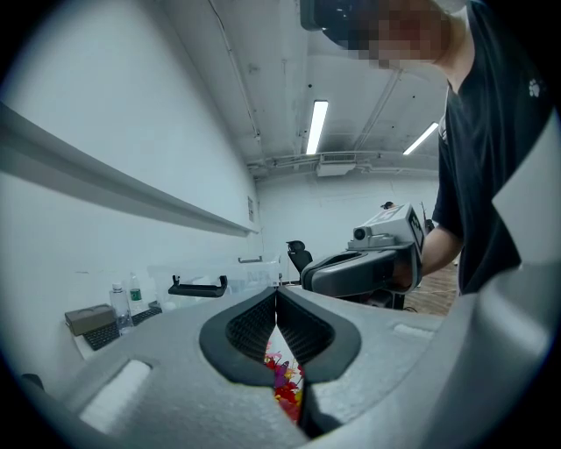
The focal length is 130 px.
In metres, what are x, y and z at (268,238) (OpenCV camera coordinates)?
(-0.231, 0.378, 3.081)

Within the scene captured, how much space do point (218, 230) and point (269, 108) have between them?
190.4 centimetres

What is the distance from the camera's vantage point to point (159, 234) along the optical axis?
0.73 metres

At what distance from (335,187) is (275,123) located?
1958mm

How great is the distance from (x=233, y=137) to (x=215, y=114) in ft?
2.03

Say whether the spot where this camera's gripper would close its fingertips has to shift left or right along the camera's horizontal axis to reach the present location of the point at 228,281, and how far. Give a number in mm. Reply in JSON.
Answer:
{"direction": "left", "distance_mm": 123}

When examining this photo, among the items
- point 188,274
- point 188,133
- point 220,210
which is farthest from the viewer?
point 220,210

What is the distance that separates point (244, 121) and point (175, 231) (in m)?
1.91

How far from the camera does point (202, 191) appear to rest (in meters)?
1.11

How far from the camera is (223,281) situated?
27.3 centimetres

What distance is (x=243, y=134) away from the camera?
2.00 metres

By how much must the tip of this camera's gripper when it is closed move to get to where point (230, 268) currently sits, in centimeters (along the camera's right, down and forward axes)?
(-11.6, 5.1, 16.6)

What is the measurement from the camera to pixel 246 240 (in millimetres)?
2404

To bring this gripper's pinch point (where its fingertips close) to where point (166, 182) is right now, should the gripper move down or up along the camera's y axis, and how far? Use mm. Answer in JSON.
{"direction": "up", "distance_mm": 307}

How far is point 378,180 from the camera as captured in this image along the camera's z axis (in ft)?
9.28

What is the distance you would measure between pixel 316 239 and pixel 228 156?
2.38m

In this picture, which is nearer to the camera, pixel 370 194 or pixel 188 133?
pixel 188 133

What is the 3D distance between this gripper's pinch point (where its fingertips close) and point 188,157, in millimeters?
1266

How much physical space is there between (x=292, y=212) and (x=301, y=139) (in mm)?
1571

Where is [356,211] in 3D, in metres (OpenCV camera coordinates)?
(1.819, -0.240, 2.826)

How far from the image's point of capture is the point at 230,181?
5.807 ft

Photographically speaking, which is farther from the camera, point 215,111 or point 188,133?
point 215,111

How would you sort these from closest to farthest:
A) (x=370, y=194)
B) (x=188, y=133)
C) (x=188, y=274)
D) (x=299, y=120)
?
(x=188, y=274)
(x=188, y=133)
(x=299, y=120)
(x=370, y=194)

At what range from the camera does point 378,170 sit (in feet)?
8.48

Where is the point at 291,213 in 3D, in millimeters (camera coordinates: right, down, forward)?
(303, -199, 3064)

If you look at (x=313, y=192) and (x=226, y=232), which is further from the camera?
(x=313, y=192)

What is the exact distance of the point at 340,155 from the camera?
2.42 meters
